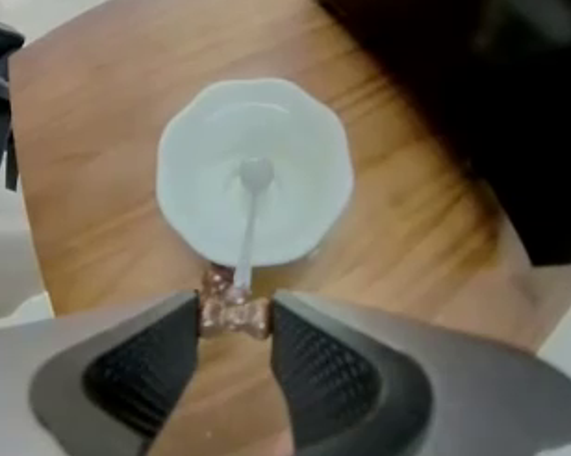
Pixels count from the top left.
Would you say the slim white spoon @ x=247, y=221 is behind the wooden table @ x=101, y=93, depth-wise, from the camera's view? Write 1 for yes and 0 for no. 0
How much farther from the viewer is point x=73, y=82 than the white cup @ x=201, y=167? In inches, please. The camera's distance to point x=73, y=82 is greater than its distance to the white cup @ x=201, y=167 by 2.7 inches.
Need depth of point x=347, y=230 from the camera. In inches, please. The camera is separated from point x=347, y=230 by 9.2 inches.
